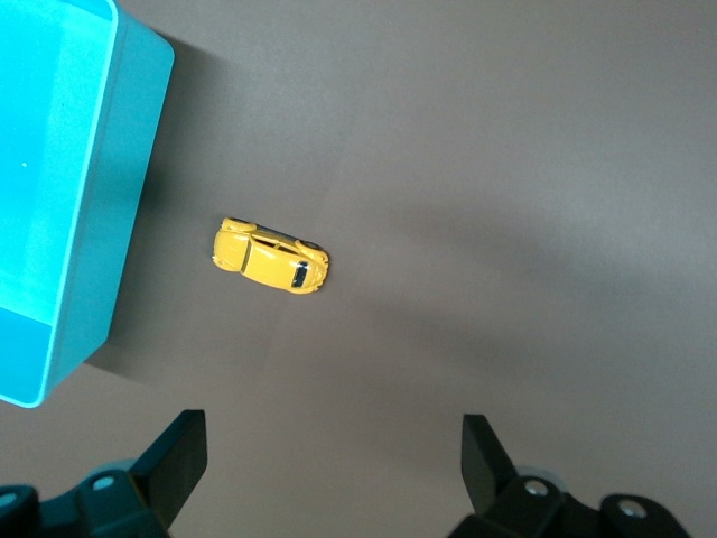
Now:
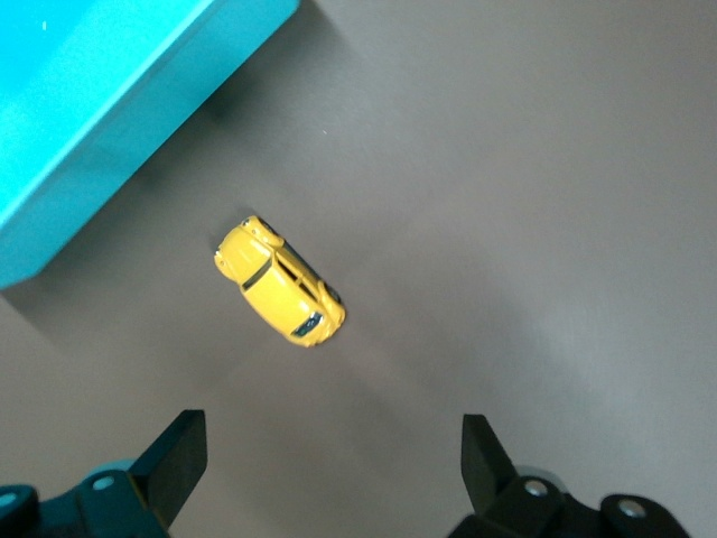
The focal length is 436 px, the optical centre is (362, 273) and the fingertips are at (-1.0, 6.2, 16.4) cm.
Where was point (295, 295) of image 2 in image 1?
[278, 257]
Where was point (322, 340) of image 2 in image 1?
[320, 282]
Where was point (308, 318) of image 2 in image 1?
[297, 269]
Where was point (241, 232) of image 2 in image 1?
[222, 233]
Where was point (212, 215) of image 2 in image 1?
[198, 233]
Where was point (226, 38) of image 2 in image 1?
[135, 107]
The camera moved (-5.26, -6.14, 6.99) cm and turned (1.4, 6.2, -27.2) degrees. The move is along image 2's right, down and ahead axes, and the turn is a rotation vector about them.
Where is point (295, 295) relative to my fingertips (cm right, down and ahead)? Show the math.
In image 1: (278, 257)
Lens distortion: small
Corrected for the turn = (278, 257) rotated by (-1.4, -6.2, 27.2) degrees = (245, 218)
Parallax in y = 218 - 295 = -77 px
Pixels from centre = 218 - 273 = -55 px
Depth = (focal length * move down - pixels from centre * move ahead) / parallax = (436 * (-6.14) - (-55) * 6.99) / (-77) = (-2677.04 - (-384.45)) / (-77) = -2292.59 / (-77) = 29.8 cm
Right of the camera = (x - centre x) * depth / focal length = (295 - 362) * 29.8 / 436 = -4.6 cm
Down from the camera = (y - centre y) * depth / focal length = (295 - 273) * 29.8 / 436 = 1.5 cm
Offset = (right, down, depth) - fingertips = (-4.6, 1.5, 29.8) - (-1.0, 6.2, 16.4) = (-3.6, -4.7, 13.4) cm
Is that point where the fingertips would close? no
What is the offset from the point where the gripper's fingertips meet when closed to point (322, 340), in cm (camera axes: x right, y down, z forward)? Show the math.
In image 1: (320, 282)
Lens distortion: small
Corrected for the turn = (320, 282) rotated by (-1.4, -6.2, 27.2) degrees = (271, 261)
Parallax in y = 261 - 340 = -79 px
Pixels from centre = 261 - 273 = -12 px
Depth = (focal length * move down - pixels from centre * move ahead) / parallax = (436 * (-6.14) - (-12) * 6.99) / (-79) = (-2677.04 - (-83.88)) / (-79) = -2593.16 / (-79) = 32.8 cm
Right of the camera = (x - centre x) * depth / focal length = (322 - 362) * 32.8 / 436 = -3.0 cm
Down from the camera = (y - centre y) * depth / focal length = (340 - 273) * 32.8 / 436 = 5.0 cm
Offset = (right, down, depth) - fingertips = (-3.0, 5.0, 32.8) - (-1.0, 6.2, 16.4) = (-2.0, -1.2, 16.4) cm
Is that point where the fingertips would close? no
